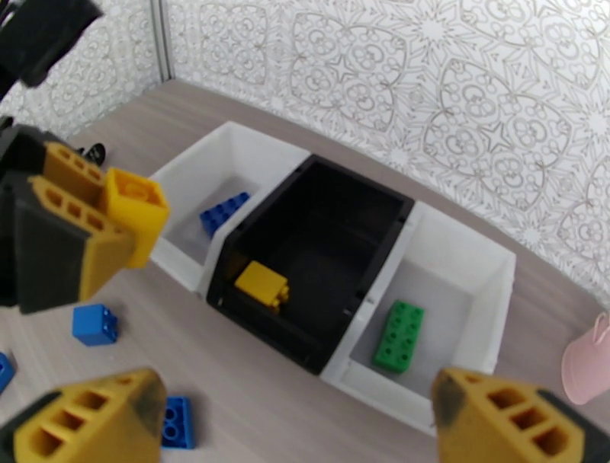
Q1. For the next grasp on the blue cube at pixel (94, 322), shift left or shift right?
A1. Left.

Q2. left or right of the gripper, the green brick at pixel (401, 333)?
A2. Right.

Q3. What is the depth value of the black bin at pixel (327, 227)? Use cm.
A3. About 36.8 centimeters.

Q4. Would the tool's pointing direction hit within 4 centimeters of the black bin at pixel (327, 227)? (Y/N)
A4. N.

Q5. how far till the fingertips are even with the blue cube at pixel (94, 322)
Use cm.
A5. About 12.2 centimeters.

